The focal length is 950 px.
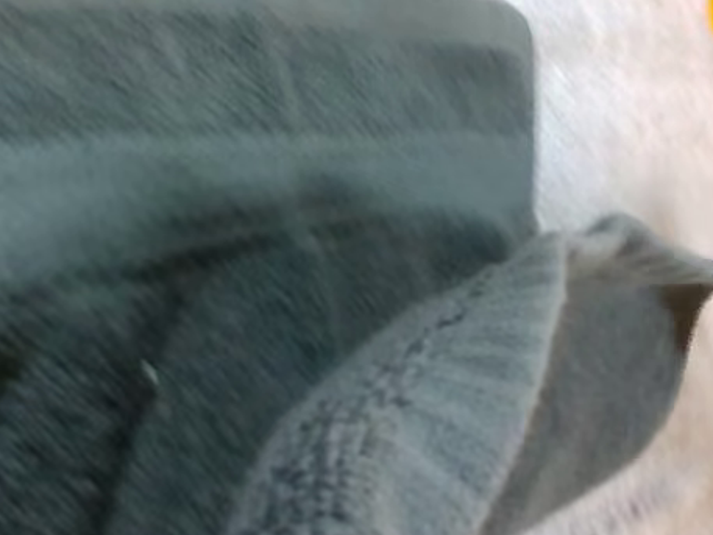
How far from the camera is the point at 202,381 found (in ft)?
0.415

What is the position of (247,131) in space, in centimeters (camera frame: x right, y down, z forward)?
(-2.4, -3.0, 20.9)

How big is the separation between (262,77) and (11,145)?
0.069 m

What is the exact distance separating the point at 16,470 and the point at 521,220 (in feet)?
0.734

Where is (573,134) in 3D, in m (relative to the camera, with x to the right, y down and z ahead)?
(0.079, -0.049, 0.349)

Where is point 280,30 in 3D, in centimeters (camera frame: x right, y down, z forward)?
(-1.8, -5.5, 22.0)

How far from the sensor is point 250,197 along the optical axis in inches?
8.17

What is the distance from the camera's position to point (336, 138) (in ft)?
0.770

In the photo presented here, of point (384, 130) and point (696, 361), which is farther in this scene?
point (696, 361)

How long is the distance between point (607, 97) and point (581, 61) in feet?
0.085

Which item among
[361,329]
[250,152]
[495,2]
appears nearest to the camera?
[361,329]

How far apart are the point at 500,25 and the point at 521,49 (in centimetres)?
1.6

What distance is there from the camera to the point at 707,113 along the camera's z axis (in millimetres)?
503

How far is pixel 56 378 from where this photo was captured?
0.359ft

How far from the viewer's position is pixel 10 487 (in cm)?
10.3

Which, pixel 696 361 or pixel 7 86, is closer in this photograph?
pixel 7 86

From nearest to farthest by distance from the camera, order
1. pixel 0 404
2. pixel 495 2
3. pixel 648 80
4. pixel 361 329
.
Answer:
pixel 0 404
pixel 361 329
pixel 495 2
pixel 648 80

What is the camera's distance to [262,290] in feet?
0.452

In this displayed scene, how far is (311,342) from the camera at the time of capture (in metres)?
0.144

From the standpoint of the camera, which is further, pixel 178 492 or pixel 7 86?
pixel 7 86

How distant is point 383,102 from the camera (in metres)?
0.252

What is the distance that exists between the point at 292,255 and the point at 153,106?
57 millimetres
